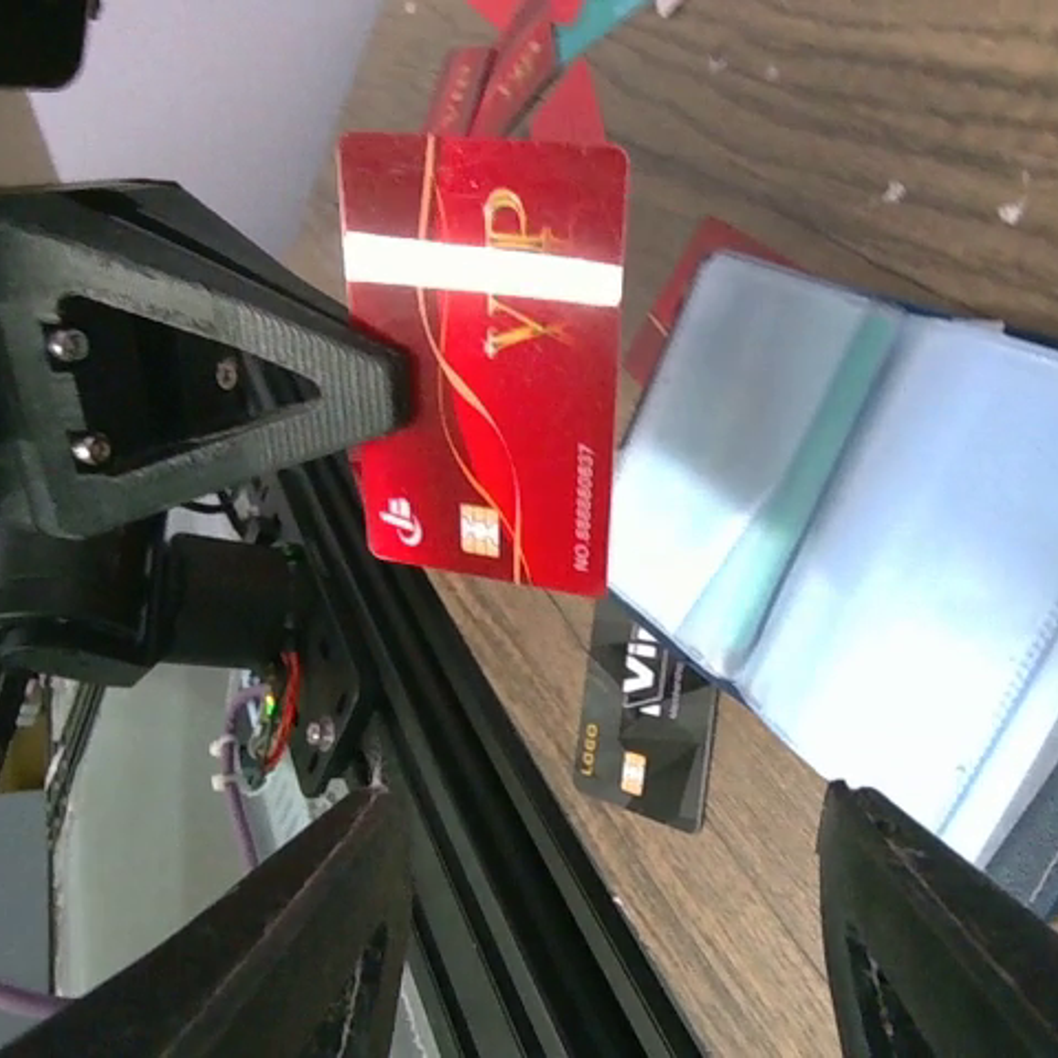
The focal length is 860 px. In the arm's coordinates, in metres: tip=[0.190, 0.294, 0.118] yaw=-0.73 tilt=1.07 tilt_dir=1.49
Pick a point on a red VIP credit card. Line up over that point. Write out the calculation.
Red VIP credit card: at (483, 243)
Going straight down, the gripper lands at: (1010, 836)
Error right in the image: about -0.034 m
Error up in the image: about 0.100 m
Image right, in the arm's axes = (cos(yaw), sin(yaw)) = (cos(-0.73), sin(-0.73)) = (0.745, -0.667)
Image up, in the arm's axes = (-sin(yaw), cos(yaw)) = (0.667, 0.745)
Move = error right * image right + error up * image up = -0.034 * (0.745, -0.667) + 0.100 * (0.667, 0.745) = (0.041, 0.097) m
Goal = tip + move = (0.190, 0.294) + (0.041, 0.097) = (0.231, 0.391) m
Length of the move = sqrt(0.041^2 + 0.097^2) = 0.105 m
Already lined up (within 0.02 m)? 0.105 >= 0.02, so no
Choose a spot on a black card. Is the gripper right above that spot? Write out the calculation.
Black card: at (651, 706)
Going straight down, the gripper lands at: (1010, 836)
Error right in the image: about -0.100 m
Error up in the image: about 0.035 m
Image right, in the arm's axes = (cos(yaw), sin(yaw)) = (cos(-0.73), sin(-0.73)) = (0.745, -0.667)
Image up, in the arm's axes = (-sin(yaw), cos(yaw)) = (0.667, 0.745)
Move = error right * image right + error up * image up = -0.100 * (0.745, -0.667) + 0.035 * (0.667, 0.745) = (-0.051, 0.093) m
Goal = tip + move = (0.190, 0.294) + (-0.051, 0.093) = (0.139, 0.387) m
Length of the move = sqrt((-0.051)^2 + 0.093^2) = 0.106 m
Lined up (within 0.02 m)? 0.106 >= 0.02, so no
